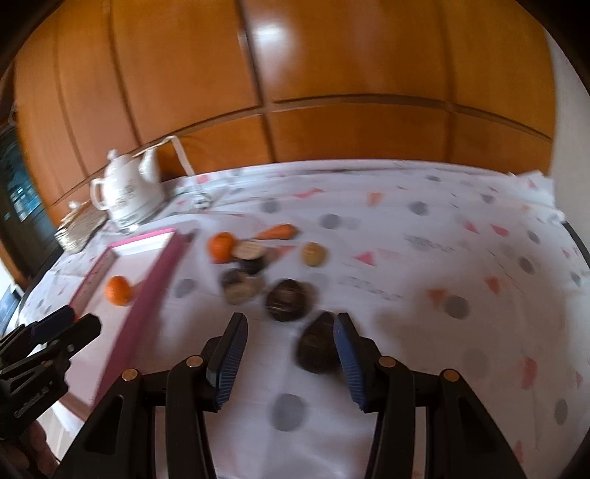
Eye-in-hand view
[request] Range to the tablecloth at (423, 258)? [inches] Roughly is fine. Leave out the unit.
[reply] 9
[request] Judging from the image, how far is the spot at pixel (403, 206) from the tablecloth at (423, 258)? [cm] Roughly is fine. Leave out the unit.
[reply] 10
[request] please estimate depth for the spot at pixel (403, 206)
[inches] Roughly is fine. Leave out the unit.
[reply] 12
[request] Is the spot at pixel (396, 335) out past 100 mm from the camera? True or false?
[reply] True.
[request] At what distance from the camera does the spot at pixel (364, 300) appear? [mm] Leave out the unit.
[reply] 213
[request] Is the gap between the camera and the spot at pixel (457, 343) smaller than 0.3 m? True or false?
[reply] True.
